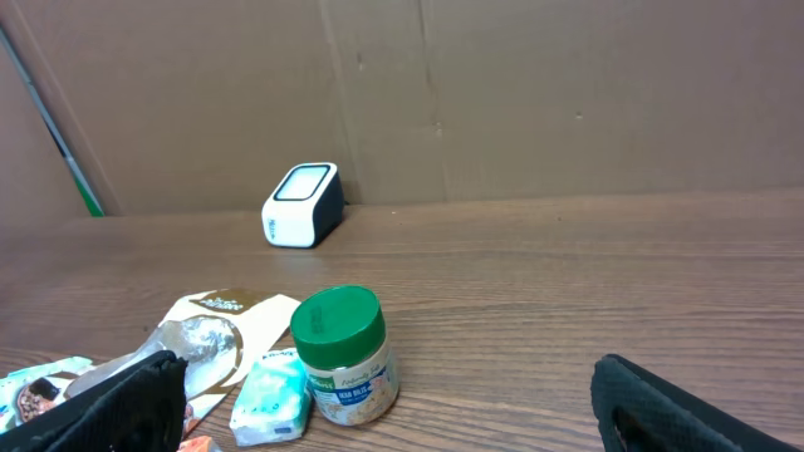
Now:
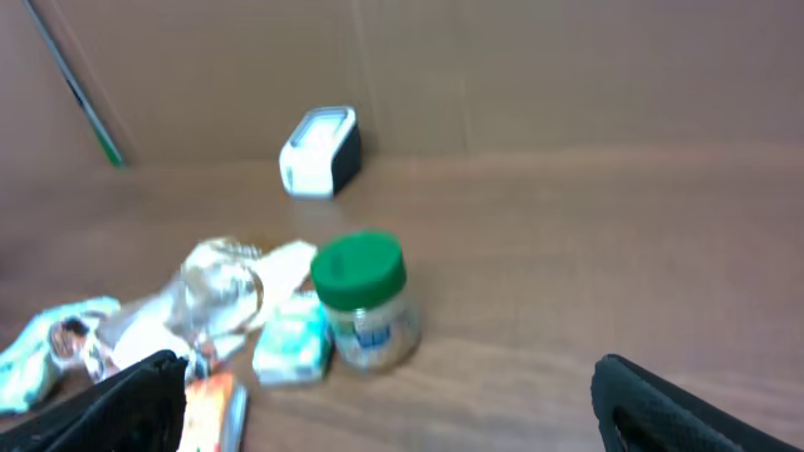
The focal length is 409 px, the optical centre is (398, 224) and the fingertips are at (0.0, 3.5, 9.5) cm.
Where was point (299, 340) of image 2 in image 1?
[278, 397]
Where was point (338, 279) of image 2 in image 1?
[317, 332]
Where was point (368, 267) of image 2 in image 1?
[347, 320]
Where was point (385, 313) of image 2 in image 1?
[364, 367]
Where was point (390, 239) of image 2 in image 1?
[370, 291]
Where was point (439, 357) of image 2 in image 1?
[418, 411]
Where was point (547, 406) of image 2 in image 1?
out of view
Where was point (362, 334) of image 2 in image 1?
[341, 389]
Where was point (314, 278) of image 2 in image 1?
[294, 332]
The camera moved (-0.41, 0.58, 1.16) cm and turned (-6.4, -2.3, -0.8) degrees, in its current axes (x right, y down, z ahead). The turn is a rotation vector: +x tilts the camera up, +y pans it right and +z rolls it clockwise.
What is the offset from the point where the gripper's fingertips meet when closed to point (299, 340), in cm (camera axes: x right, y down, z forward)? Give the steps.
Same point in image 1: (278, 397)
Lens distortion: small
With the camera's turn undone = (278, 397) rotated by (6.4, 2.3, 0.8) degrees = (298, 342)
Parallax in y = 342 − 340 = 2 px, too small to triangulate
Estimated depth ≈ 30.4 cm
Right of the camera = (x − centre x) × depth ÷ focal length = (299 − 398) × 30.4 ÷ 409 = -7.4 cm
Down from the camera = (y − centre y) × depth ÷ focal length = (340 − 224) × 30.4 ÷ 409 = 8.6 cm
Offset = (right, down, depth) − fingertips = (-7.4, 8.6, 30.4) − (0.0, 3.5, 9.5) = (-7.4, 5.1, 20.9) cm
Between the fingers? no
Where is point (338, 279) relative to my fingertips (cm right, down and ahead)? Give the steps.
Same point in image 1: (317, 332)
Lens distortion: small
With the camera's turn undone = (317, 332) rotated by (6.4, 2.3, 0.8) degrees = (334, 283)
Parallax in x = 334 − 338 = -4 px, too small to triangulate
Estimated depth ≈ 26.8 cm
Right of the camera = (x − centre x) × depth ÷ focal length = (338 − 398) × 26.8 ÷ 409 = -3.9 cm
Down from the camera = (y − centre y) × depth ÷ focal length = (279 − 224) × 26.8 ÷ 409 = 3.6 cm
Offset = (right, down, depth) − fingertips = (-3.9, 3.6, 26.8) − (0.0, 3.5, 9.5) = (-3.9, 0.1, 17.3) cm
Between the fingers? no
